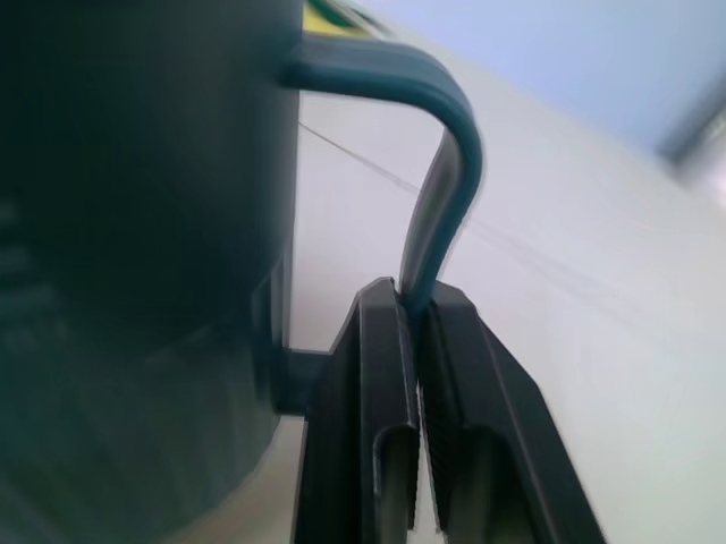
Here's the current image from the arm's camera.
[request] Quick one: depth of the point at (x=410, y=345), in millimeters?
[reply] 70
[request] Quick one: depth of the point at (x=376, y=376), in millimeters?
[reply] 64
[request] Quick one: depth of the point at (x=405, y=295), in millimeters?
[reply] 78
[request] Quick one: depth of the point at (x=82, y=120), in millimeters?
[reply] 55
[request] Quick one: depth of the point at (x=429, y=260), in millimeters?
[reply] 74
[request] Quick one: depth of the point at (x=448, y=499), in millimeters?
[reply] 66
